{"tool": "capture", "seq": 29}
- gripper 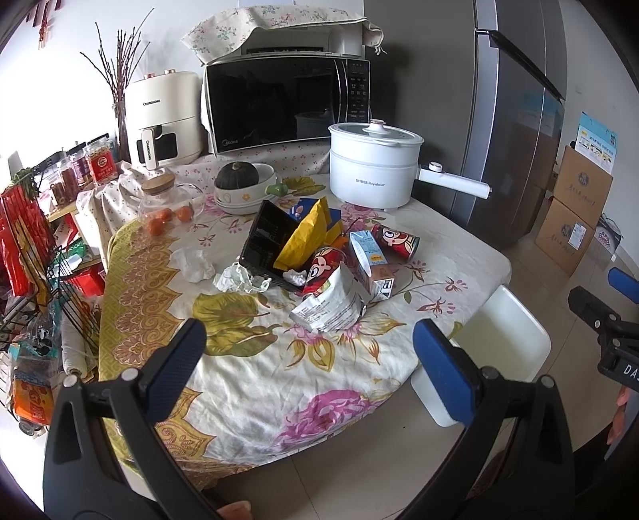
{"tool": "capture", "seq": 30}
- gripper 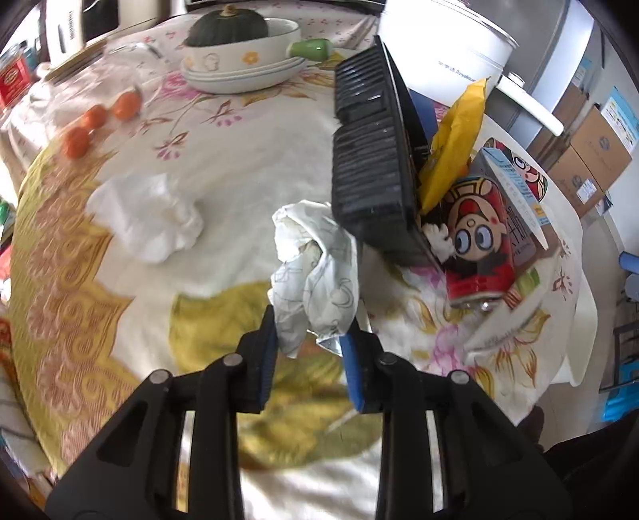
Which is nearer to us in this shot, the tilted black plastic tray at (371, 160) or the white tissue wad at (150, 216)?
tilted black plastic tray
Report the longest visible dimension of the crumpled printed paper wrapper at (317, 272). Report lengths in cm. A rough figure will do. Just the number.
6
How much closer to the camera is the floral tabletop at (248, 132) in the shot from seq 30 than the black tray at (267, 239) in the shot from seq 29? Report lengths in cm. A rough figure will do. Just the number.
14
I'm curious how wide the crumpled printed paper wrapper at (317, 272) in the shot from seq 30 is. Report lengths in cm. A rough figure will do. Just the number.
4
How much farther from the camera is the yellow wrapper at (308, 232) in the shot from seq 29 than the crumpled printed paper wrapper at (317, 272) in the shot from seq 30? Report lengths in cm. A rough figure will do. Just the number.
26
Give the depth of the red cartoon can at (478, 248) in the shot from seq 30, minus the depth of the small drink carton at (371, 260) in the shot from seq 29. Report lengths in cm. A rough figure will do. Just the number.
-23
